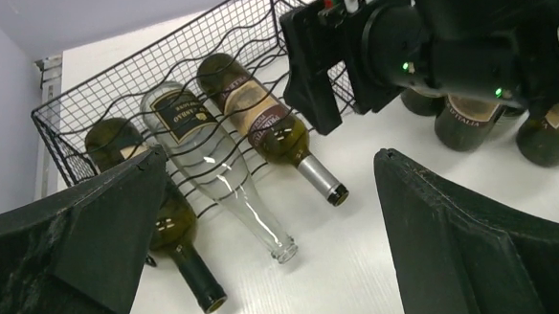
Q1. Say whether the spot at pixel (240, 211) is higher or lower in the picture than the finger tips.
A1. lower

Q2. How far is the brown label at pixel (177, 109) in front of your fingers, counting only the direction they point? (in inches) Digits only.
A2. 9.6

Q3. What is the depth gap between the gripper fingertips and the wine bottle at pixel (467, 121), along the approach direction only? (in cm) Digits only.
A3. 21.3

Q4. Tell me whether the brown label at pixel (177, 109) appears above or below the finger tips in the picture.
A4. above

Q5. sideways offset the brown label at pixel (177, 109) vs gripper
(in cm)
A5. 14.3 left

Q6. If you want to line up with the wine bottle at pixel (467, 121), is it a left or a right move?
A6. right

